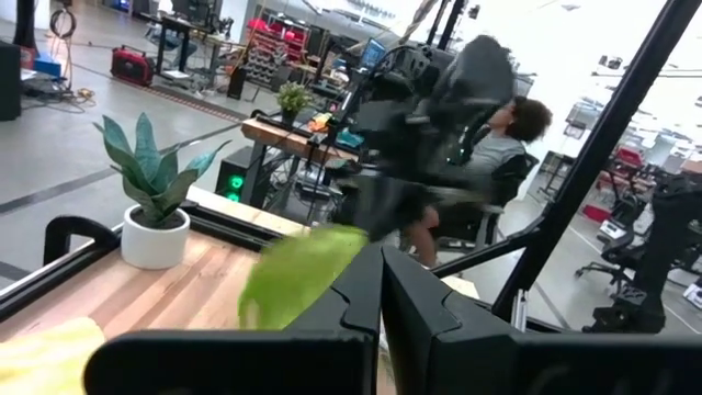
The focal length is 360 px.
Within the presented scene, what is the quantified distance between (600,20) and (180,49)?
5.203 metres

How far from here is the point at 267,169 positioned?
2.255 meters

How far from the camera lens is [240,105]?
15.875ft

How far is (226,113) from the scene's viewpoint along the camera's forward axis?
4745 millimetres

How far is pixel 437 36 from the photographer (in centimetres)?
161.4

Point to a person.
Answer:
(499, 144)

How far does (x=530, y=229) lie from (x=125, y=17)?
22.767 feet

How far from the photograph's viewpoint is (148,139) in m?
0.557

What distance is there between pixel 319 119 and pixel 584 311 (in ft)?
8.965

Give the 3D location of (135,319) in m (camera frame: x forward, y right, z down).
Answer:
(0.479, -0.297, 0.162)

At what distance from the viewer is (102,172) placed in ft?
8.505

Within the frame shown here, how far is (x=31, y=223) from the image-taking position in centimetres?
188.9

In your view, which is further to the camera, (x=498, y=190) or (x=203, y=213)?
(x=203, y=213)

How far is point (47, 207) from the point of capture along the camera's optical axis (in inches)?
80.45

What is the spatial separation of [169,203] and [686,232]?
936 mm

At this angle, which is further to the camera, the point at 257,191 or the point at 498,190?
the point at 257,191

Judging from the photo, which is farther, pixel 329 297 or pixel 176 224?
pixel 176 224

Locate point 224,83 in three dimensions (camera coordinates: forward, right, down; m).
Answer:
(4.904, -1.793, -1.622)
